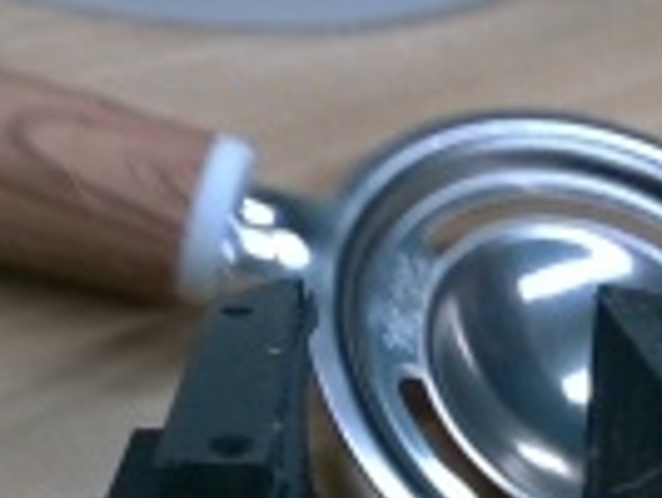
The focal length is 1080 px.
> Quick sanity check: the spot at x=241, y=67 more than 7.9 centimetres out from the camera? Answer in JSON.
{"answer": true}
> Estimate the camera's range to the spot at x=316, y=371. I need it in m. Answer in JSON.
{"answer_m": 0.102}
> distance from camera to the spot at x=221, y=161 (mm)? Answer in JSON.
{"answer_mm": 118}
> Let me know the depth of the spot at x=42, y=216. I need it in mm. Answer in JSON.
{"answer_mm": 114}
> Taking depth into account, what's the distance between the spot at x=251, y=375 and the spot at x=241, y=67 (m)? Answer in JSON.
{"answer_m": 0.084}
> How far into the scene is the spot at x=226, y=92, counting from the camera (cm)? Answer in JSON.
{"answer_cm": 15.3}
